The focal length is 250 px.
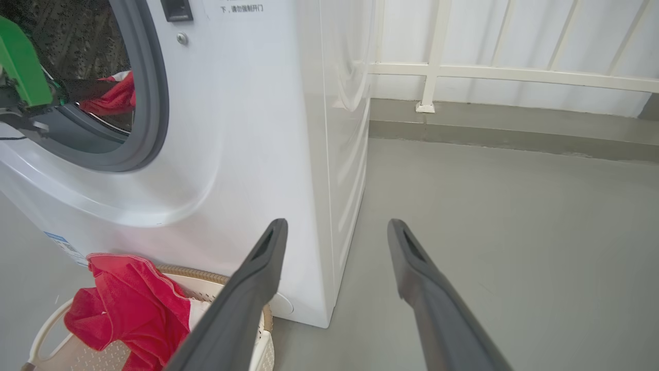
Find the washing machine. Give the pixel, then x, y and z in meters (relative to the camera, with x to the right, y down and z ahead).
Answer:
[246, 129], at (-0.067, -0.063, 0.209)

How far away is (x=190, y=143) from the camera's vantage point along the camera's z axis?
0.259 m

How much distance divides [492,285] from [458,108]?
0.817 metres

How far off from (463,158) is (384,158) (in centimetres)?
27.8

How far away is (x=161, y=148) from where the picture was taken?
277 millimetres

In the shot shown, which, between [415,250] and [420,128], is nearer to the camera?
[415,250]

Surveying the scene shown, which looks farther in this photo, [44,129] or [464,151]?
[464,151]

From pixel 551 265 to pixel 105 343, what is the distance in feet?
2.729

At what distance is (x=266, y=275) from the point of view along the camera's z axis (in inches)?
3.13

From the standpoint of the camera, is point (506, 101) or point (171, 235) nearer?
point (171, 235)

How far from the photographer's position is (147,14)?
0.189 metres

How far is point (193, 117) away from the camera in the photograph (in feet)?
0.780

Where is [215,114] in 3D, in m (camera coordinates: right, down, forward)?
(-0.100, -0.081, 0.225)

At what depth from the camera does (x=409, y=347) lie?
43.1 cm

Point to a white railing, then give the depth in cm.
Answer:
(489, 71), 92.1 cm

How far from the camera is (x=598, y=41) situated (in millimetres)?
824

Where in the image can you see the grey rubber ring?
(149, 103)

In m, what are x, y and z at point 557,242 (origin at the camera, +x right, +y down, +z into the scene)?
(0.553, 0.091, 0.587)

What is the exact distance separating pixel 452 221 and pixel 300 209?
0.538 metres

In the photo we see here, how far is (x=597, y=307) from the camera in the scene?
46.1 cm
